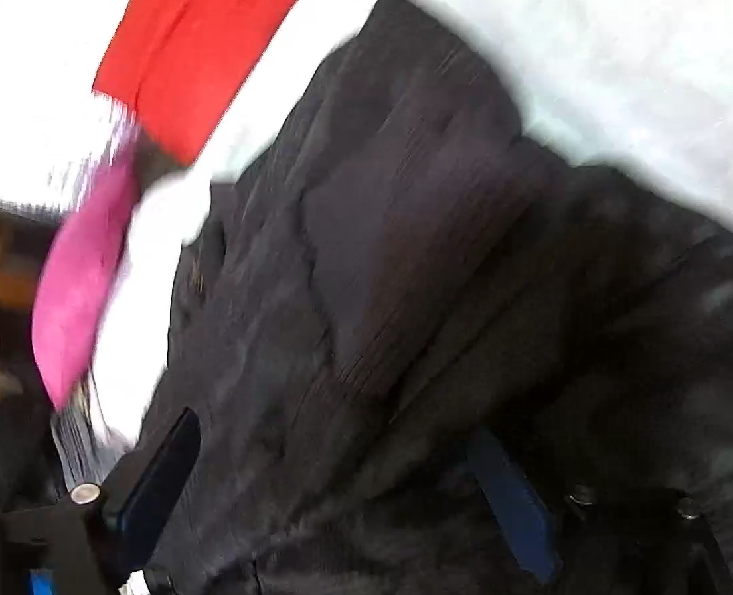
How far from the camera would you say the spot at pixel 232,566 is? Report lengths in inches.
about 8.0 in
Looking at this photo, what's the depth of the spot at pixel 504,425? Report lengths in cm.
about 11.7 cm
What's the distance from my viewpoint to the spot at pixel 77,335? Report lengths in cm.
about 56.1 cm
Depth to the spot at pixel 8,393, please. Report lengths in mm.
about 698 mm
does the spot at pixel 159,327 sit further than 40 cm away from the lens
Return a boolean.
true
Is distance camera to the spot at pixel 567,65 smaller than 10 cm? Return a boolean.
false
